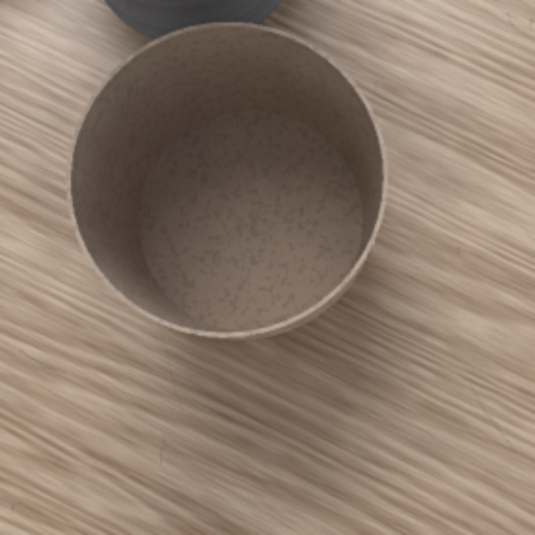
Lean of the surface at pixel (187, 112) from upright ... 6 deg
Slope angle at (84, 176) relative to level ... 89 deg
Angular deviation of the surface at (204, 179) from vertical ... 90 deg
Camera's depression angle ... 81 deg
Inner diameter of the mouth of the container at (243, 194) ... 4.3 in
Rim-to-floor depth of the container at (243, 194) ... 3.2 in
